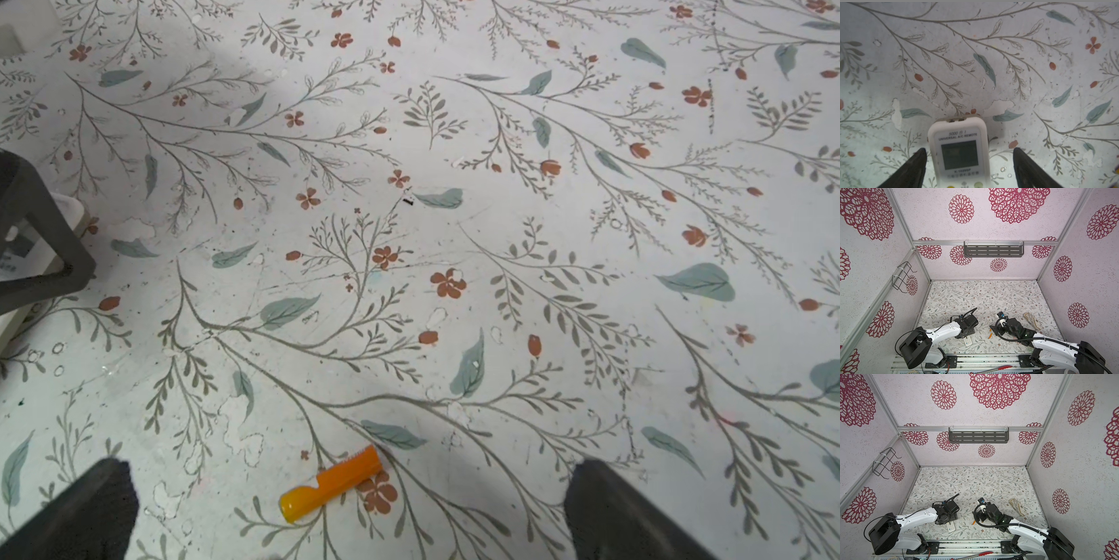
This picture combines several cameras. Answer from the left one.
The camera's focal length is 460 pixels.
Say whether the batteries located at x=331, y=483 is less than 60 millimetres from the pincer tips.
nope
